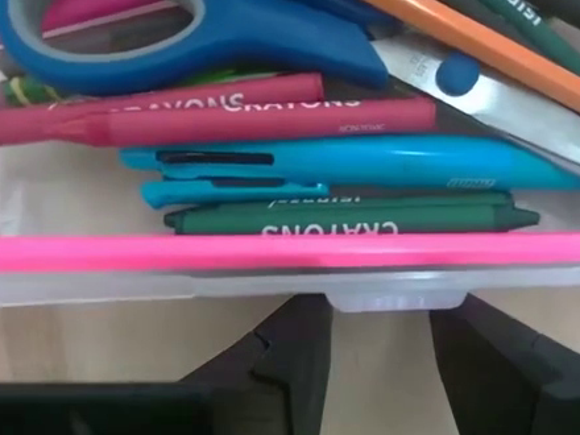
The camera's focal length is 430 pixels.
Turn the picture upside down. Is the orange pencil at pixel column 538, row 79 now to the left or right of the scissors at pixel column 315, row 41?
left
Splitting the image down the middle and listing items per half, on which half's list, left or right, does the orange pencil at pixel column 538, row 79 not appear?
left
